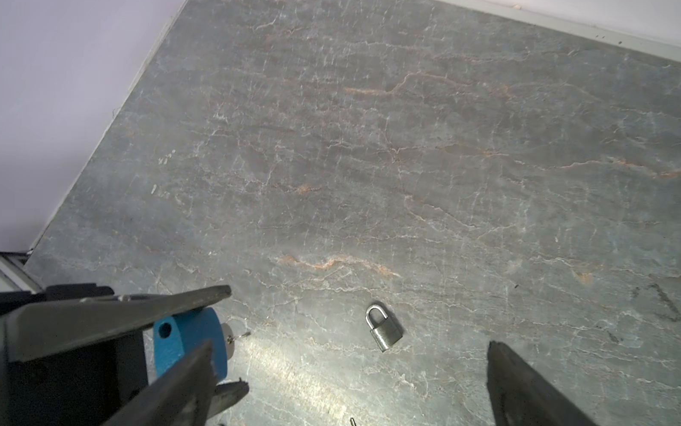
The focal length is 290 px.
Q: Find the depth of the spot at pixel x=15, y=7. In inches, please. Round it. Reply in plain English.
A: In this image, the depth of the spot at pixel x=15, y=7 is roughly 17 in.
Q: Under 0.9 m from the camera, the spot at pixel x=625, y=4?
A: yep
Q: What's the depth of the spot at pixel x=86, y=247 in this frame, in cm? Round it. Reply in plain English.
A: The spot at pixel x=86, y=247 appears at a camera distance of 52 cm.
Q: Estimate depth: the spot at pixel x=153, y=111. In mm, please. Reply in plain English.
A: The camera is separated from the spot at pixel x=153, y=111 by 543 mm.
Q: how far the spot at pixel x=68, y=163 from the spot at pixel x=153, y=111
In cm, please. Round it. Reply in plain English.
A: Measured in 3D, the distance from the spot at pixel x=68, y=163 to the spot at pixel x=153, y=111 is 18 cm.
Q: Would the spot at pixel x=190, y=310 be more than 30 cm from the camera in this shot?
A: nope
